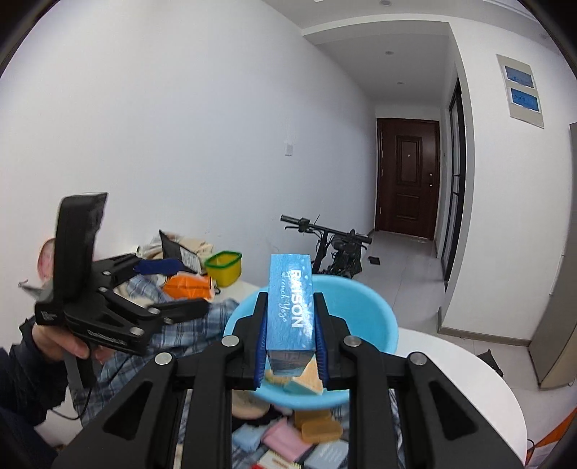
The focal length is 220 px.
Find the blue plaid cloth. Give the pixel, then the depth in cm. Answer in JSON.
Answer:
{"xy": [170, 336], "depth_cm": 38.2}

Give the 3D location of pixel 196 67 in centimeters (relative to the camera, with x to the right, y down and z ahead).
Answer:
(-41.9, -80.8, 72.5)

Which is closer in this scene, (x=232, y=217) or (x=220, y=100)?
(x=220, y=100)

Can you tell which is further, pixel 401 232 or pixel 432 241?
pixel 401 232

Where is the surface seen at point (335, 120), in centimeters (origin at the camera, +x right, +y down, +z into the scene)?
(49.0, -123.3, 198.5)

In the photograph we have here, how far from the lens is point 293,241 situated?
1703mm

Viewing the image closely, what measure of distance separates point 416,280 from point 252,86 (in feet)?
8.030

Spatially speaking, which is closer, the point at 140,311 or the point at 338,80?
the point at 140,311

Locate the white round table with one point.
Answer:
(465,372)

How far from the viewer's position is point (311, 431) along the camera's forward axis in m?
0.240

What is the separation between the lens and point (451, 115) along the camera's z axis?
196.9 cm

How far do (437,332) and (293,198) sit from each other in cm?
157.7

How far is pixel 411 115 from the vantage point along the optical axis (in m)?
3.048

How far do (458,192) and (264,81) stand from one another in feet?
7.426

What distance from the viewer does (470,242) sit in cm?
109.8

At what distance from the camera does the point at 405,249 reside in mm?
3164

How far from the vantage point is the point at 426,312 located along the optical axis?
5.412 feet

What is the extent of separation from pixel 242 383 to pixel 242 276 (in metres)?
1.260

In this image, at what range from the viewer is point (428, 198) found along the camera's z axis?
11.027ft

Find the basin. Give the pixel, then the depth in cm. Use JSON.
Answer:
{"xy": [375, 318], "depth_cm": 38.3}
